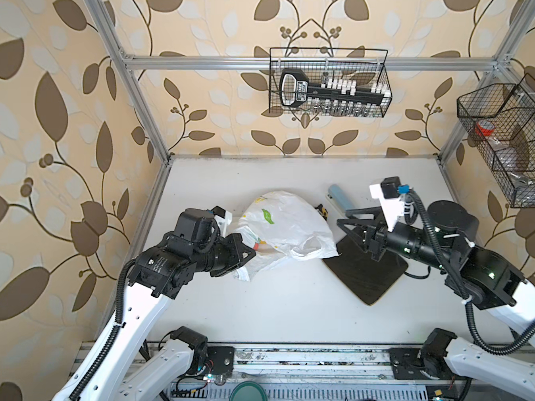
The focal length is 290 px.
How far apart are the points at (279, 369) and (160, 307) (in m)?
0.444
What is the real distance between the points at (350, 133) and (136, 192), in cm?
83.1
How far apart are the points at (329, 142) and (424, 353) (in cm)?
79.4
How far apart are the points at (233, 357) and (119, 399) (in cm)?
32.8
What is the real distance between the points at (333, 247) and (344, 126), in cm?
56.3
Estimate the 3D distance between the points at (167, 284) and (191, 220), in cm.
11.4
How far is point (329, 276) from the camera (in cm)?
90.0
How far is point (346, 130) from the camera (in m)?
1.163
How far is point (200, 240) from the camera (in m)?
0.543
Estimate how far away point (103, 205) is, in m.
0.871
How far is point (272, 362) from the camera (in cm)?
76.7
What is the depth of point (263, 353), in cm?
77.3
